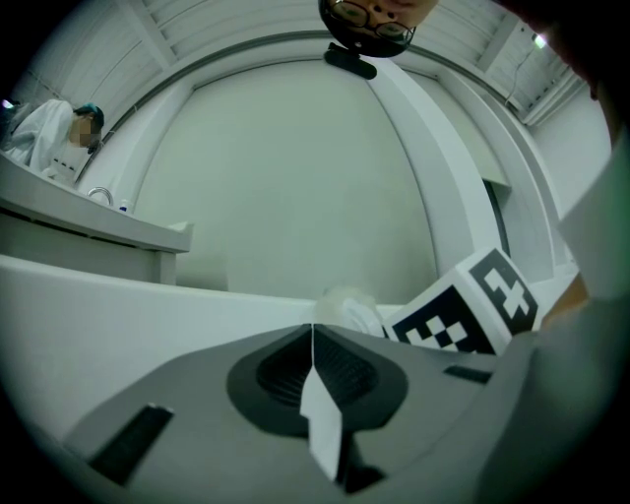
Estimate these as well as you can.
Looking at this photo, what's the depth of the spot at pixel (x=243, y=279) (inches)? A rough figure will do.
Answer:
I'd estimate 18 in.
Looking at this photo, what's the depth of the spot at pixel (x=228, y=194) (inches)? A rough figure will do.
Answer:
I'd estimate 20 in.
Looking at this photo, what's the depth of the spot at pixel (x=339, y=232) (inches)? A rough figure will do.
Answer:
I'd estimate 19 in.
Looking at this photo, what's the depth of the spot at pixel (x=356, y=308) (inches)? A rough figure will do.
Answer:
I'd estimate 8 in.
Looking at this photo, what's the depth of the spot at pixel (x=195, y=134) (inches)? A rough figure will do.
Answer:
I'd estimate 22 in.
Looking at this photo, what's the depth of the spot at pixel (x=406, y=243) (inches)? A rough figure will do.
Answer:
I'd estimate 19 in.
